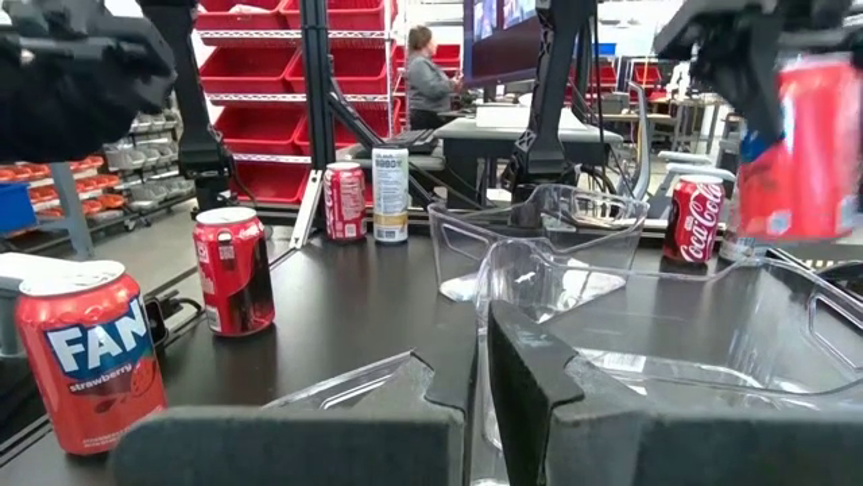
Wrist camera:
1. The red fanta soda can seen at [798, 174] within 16 centimetres of the fingers' ends?
A. No
B. Yes
A
